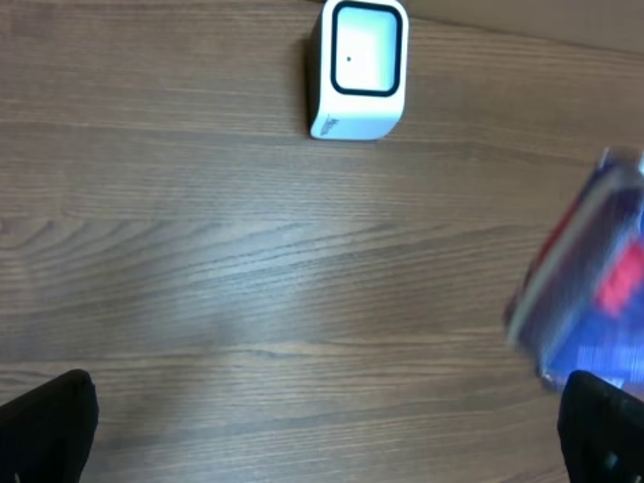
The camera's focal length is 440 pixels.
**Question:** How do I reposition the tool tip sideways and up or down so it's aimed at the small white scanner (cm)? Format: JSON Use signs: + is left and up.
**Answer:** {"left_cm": -3.2, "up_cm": 4.4}

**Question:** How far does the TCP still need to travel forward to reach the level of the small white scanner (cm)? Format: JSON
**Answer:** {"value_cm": 38.4}

